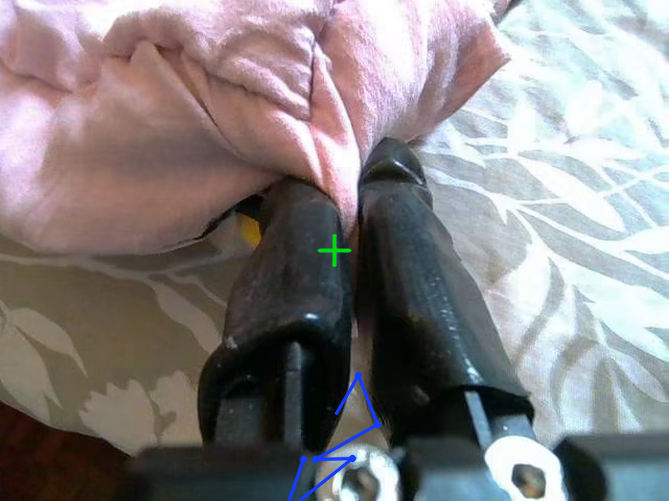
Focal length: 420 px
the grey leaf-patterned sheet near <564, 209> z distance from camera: 14.8 cm
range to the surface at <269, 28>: 7.7 cm
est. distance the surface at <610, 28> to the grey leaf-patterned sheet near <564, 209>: 10.1 cm
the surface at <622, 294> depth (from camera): 13.6 cm
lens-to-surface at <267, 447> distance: 5.5 cm
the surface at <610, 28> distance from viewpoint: 18.5 cm
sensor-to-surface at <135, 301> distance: 14.8 cm
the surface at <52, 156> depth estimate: 11.9 cm
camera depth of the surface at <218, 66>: 8.0 cm
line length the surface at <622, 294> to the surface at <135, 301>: 16.6 cm
